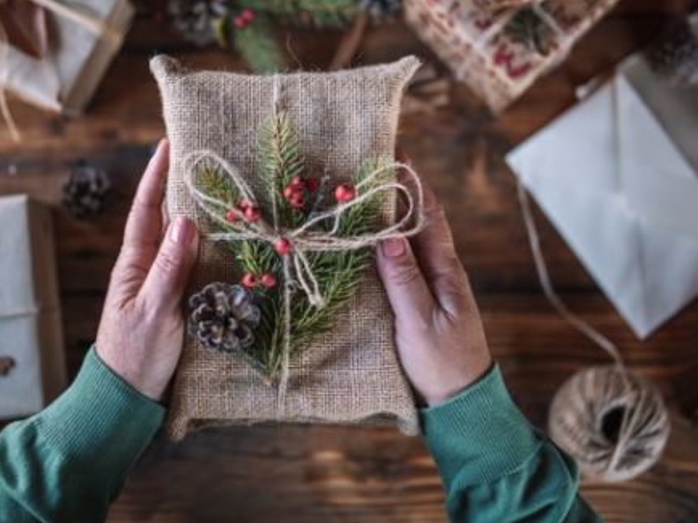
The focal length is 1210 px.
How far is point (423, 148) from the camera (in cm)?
99.1
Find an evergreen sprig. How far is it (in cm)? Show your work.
Pixel: (267, 261)
Edge pixels: (274, 380), (287, 116)
Size in pixels = √((287 − 274)² + (380 − 116)²) = 264 px
Physical size ≈ 16.0 cm
Distance from the camera = focal length × physical size / size in pixels = 1210 × 16.0 / 264 = 73.3 cm
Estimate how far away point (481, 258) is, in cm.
99.1
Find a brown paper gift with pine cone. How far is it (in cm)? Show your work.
Pixel: (332, 147)
Edge pixels: (277, 76), (303, 420)
Size in pixels = √((303 − 277)² + (420 − 76)²) = 345 px
Physical size ≈ 21.5 cm
Distance from the camera = focal length × physical size / size in pixels = 1210 × 21.5 / 345 = 75.4 cm
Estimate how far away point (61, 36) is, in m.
0.916
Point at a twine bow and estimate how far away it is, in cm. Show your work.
Pixel: (307, 229)
Edge pixels: (208, 235), (423, 226)
Size in pixels = √((423 − 208)² + (235 − 226)²) = 215 px
Physical size ≈ 12.9 cm
Distance from the camera = focal length × physical size / size in pixels = 1210 × 12.9 / 215 = 72.6 cm
